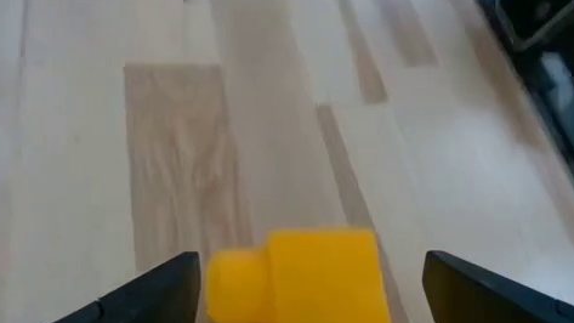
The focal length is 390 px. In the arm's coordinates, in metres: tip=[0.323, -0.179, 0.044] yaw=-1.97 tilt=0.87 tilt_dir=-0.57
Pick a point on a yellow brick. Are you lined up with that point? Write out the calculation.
Yellow brick: at (305, 319)
Going straight down, the gripper lands at: (307, 283)
Offset right in the picture ≈ 0.000 m
Offset up in the picture ≈ -0.010 m
Picture right, in the arm's axes = (cos(yaw), sin(yaw)) = (cos(-1.97), sin(-1.97)) = (-0.389, -0.921)
Picture up, in the arm's axes = (-sin(yaw), cos(yaw)) = (0.921, -0.389)
Move = offset right * picture right + offset up * picture up = 0.000 * (-0.389, -0.921) + (-0.010) * (0.921, -0.389) = (-0.009, 0.004) m
Goal = tip + move = (0.323, -0.179) + (-0.009, 0.004) = (0.314, -0.175) m
Distance to move = sqrt((-0.009)^2 + 0.004^2) = 0.010 m
Lined up (within 0.02 m)? 0.010 < 0.02, so yes
